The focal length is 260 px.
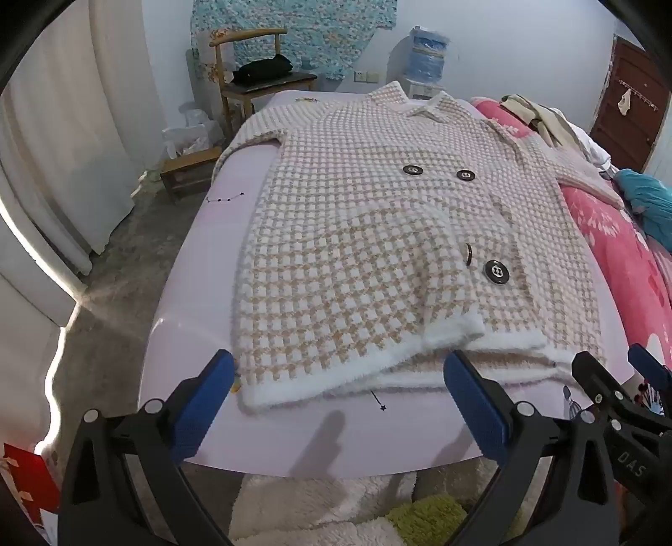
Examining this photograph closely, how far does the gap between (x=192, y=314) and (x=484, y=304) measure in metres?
0.256

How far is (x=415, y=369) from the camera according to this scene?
17.5cm

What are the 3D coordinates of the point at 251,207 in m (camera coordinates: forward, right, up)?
(0.284, -0.098, 0.089)

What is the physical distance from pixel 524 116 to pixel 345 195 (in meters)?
0.665

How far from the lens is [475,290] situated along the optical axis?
19.8 cm

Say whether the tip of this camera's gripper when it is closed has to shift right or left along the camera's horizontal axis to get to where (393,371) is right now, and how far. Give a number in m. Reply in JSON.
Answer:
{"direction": "right", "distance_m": 0.041}

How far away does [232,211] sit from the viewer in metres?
0.282

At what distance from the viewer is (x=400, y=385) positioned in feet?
0.561

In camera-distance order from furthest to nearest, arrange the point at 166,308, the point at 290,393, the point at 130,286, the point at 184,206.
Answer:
the point at 184,206
the point at 130,286
the point at 166,308
the point at 290,393

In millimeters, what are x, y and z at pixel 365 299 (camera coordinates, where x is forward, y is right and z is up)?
(199, 23, -12)

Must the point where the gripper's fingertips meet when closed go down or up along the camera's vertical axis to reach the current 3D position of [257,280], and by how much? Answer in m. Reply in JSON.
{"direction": "up", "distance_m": 0.037}

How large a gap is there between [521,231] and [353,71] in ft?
5.765

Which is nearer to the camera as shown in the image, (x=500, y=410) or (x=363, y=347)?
(x=500, y=410)

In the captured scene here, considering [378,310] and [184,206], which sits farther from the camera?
[184,206]

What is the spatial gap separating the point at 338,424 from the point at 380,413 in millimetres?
32

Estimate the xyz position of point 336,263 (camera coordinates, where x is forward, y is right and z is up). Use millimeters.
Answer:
(222, 1, 18)

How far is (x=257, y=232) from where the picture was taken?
0.248m

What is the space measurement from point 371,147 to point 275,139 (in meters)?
0.159

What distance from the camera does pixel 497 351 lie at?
165 millimetres

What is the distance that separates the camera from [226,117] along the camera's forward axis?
1136 millimetres

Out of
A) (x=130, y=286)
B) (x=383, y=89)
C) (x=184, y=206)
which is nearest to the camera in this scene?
(x=383, y=89)

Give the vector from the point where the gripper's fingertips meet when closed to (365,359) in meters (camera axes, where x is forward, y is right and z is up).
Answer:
(0.043, 0.020, -0.018)

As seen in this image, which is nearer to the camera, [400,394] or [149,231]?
[400,394]

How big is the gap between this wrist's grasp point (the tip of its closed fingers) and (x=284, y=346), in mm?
65

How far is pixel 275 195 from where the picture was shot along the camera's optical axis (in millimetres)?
279

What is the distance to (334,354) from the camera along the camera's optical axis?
0.580ft

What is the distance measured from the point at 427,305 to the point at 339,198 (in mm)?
160
